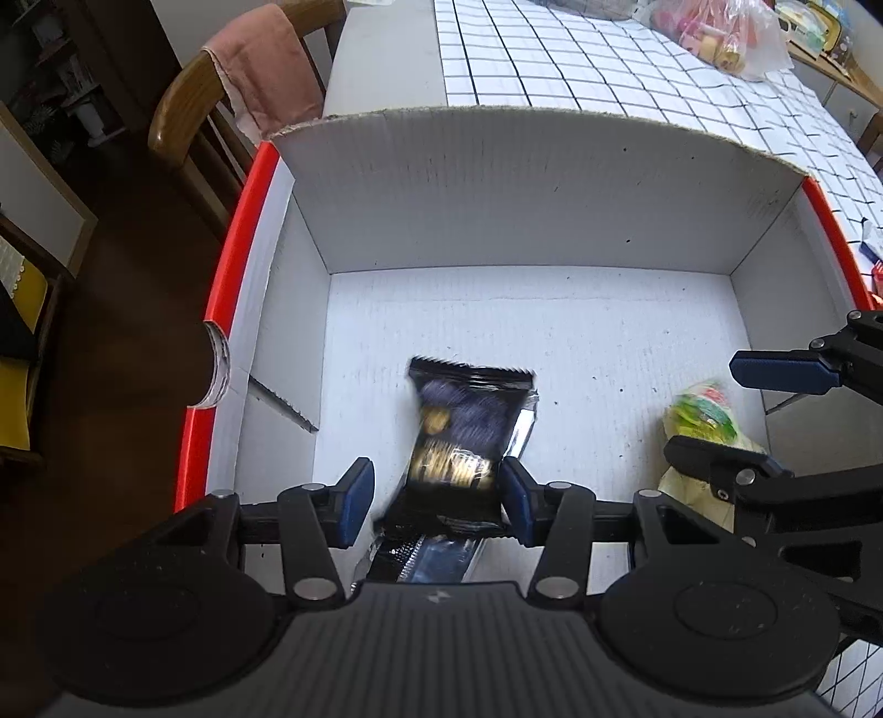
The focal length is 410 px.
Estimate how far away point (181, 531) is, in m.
0.073
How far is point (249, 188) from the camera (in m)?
0.136
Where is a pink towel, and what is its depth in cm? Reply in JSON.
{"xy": [262, 63], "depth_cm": 44.3}
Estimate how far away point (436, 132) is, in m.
0.154
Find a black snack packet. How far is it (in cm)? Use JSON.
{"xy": [470, 407], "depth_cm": 14.8}
